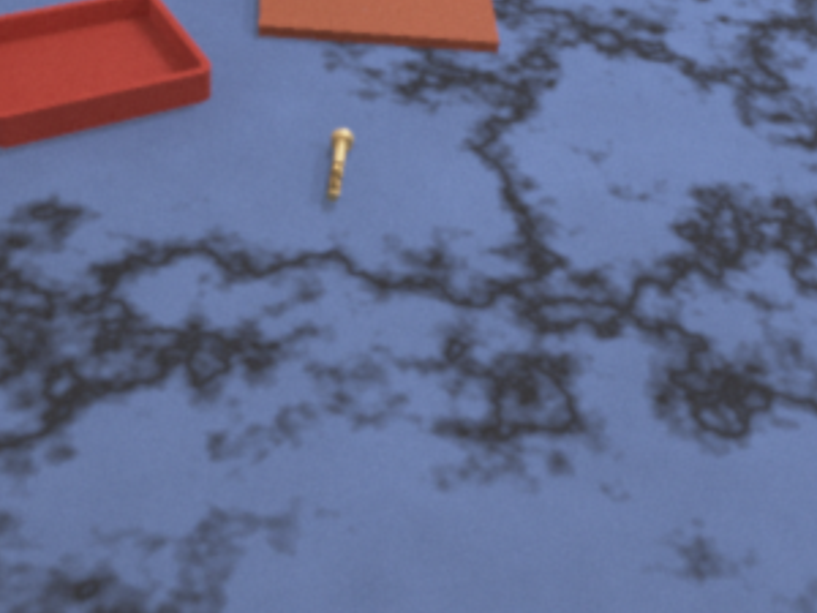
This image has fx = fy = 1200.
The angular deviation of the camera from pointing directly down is 46 degrees.
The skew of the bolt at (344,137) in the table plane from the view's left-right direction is 87 degrees.
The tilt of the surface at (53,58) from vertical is 90 degrees.
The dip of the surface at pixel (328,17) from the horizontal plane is 2 degrees.
